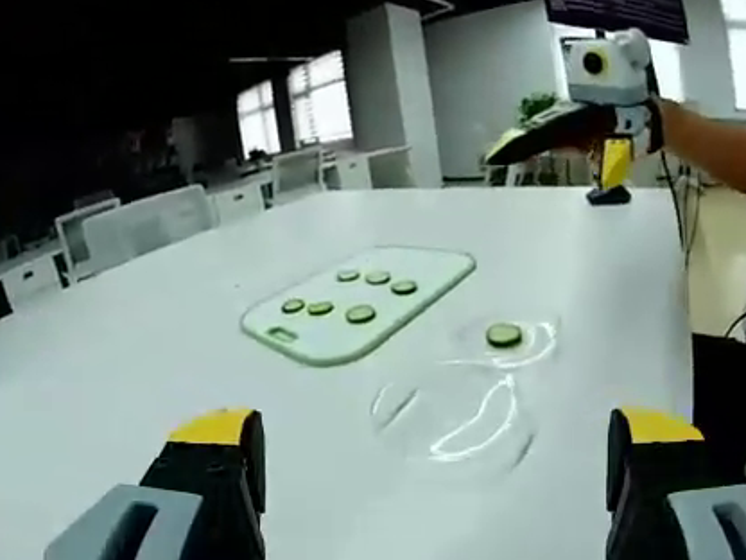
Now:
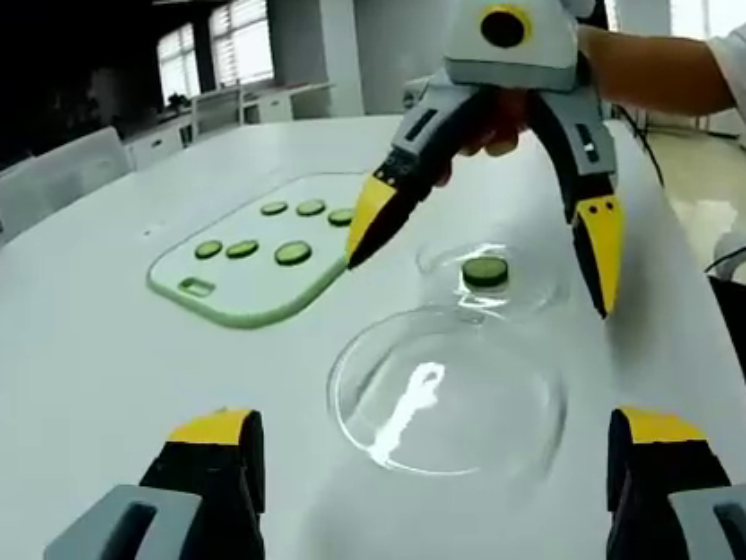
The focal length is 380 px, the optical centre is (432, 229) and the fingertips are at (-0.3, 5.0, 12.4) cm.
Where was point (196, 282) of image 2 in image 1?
[282, 331]
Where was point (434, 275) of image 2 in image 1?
[466, 336]
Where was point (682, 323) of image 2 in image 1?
[656, 371]
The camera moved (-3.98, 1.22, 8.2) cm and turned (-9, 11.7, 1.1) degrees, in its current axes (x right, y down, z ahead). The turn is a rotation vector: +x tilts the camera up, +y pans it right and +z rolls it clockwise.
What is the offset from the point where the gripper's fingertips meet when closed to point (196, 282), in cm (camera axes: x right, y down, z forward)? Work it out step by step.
Same point in image 1: (282, 331)
Lens distortion: too large to triangulate
Depth: about 26.5 cm
Right of the camera: about -19.3 cm
Down from the camera: about 4.4 cm
From the fingertips = (right, down, depth) - fingertips = (-19.3, 4.4, 26.5) - (-0.3, 5.0, 12.4) = (-19.0, -0.6, 14.1) cm
Between the fingers? no
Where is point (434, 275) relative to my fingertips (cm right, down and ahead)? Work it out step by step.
Same point in image 1: (466, 336)
Lens distortion: small
Corrected for the turn = (466, 336) rotated by (9, -11.7, -1.1) degrees = (390, 274)
Shift in x = 390 - 434 = -44 px
Pixels from centre = 390 - 432 = -42 px
Depth = (focal length * move right - pixels from centre * move ahead) / shift = (380 * (-3.98) - (-42) * 8.2) / (-44) = (-1512.4 - (-344.4)) / (-44) = -1168 / (-44) = 26.5 cm
Right of the camera = (x - centre x) * depth / focal length = (434 - 432) * 26.5 / 380 = 0.1 cm
Down from the camera = (y - centre y) * depth / focal length = (275 - 229) * 26.5 / 380 = 3.2 cm
From the fingertips = (right, down, depth) - fingertips = (0.1, 3.2, 26.5) - (-0.3, 5.0, 12.4) = (0.4, -1.8, 14.1) cm
Between the fingers? no
